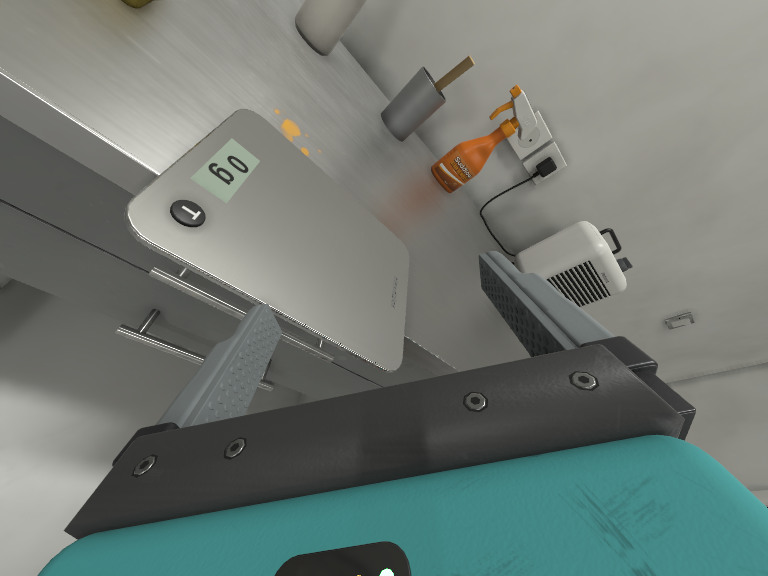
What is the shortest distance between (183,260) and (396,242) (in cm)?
22.3

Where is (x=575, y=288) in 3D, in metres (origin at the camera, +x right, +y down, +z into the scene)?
(0.514, 0.001, 0.772)

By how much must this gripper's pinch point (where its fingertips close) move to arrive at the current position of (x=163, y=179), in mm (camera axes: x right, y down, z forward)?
(-126, -68, 18)

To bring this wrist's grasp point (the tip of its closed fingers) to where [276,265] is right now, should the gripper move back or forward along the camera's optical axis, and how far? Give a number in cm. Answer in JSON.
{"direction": "forward", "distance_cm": 5.2}

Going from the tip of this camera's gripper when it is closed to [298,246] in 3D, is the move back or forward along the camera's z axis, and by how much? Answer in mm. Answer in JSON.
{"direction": "forward", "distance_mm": 74}

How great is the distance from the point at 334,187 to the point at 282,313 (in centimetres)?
15.8

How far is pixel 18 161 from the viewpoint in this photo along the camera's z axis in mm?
227

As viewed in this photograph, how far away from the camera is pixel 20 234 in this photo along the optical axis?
285mm

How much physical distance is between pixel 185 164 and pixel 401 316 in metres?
0.208

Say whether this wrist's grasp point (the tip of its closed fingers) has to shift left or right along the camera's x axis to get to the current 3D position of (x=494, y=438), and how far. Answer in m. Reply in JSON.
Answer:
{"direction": "right", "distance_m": 0.024}

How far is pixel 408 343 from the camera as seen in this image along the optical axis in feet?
1.028

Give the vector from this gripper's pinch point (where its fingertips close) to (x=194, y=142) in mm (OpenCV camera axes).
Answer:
(-137, -113, 63)

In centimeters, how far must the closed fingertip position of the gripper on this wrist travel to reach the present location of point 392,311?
13.0

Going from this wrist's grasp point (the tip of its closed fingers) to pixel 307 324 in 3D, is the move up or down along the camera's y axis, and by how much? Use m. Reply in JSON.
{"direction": "down", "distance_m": 0.022}

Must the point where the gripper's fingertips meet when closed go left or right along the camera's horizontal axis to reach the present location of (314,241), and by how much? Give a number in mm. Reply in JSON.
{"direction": "left", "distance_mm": 53}

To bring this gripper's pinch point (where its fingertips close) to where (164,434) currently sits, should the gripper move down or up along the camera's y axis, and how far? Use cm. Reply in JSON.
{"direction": "down", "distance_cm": 3.1}

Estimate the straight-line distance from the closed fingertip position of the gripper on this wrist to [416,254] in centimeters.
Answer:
27.0

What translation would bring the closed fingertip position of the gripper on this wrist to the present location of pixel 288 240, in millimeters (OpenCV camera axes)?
(-69, -40, 69)

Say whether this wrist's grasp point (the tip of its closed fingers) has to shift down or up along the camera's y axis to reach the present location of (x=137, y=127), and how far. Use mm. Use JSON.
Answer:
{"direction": "up", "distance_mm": 109}

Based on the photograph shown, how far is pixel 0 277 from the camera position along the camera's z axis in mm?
387
